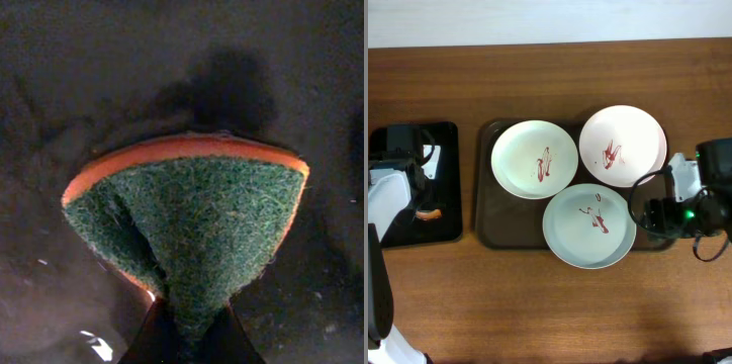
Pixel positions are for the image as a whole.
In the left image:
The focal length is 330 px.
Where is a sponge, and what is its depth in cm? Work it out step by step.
Pixel: (194, 216)
Edge pixels: (105, 157), (260, 273)
Apparent size = sqrt((260 - 105)^2 + (273 - 157)^2) = 194 px
Real size: about 5.0 cm
Distance = focal length * real size / apparent size = 330 * 5.0 / 194 = 8.5 cm
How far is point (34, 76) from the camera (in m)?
0.085
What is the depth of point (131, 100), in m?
0.086
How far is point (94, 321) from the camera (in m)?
0.101
